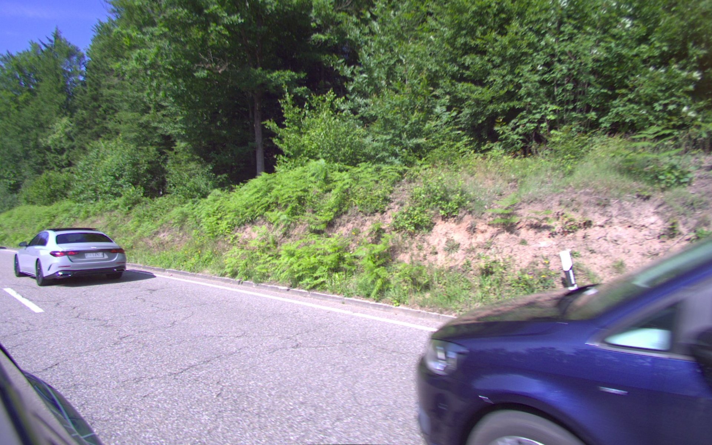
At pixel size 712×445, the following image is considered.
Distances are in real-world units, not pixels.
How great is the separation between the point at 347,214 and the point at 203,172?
14.9 m

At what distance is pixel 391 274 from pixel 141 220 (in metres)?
18.3

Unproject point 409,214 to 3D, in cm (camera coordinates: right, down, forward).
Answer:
(130, -15, 815)

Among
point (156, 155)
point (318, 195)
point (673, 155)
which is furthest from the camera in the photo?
point (156, 155)

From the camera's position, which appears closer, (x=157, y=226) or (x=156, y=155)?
(x=157, y=226)

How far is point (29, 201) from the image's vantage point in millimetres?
38719

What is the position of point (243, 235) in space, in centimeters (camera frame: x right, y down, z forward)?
(-349, 45, 1203)

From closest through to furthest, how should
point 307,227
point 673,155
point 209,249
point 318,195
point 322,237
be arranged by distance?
point 673,155, point 322,237, point 307,227, point 318,195, point 209,249

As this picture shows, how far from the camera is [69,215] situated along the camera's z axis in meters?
26.6

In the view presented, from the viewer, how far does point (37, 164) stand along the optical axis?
47.4 metres

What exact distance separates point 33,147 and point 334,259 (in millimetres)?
57082

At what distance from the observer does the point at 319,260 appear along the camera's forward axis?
29.0ft

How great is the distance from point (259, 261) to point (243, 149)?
1247 centimetres

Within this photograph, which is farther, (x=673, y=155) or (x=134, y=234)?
(x=134, y=234)

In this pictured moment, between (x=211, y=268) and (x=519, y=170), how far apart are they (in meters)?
8.82

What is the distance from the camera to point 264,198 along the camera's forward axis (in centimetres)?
1195

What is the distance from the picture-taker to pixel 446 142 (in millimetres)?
9803

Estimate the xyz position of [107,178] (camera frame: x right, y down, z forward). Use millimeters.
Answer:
(-17449, -2967, 26557)

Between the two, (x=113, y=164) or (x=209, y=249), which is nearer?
(x=209, y=249)

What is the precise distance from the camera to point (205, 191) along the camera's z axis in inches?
721

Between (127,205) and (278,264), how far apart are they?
19.8 m

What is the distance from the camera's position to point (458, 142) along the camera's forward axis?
11423 mm

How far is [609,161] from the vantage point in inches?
266
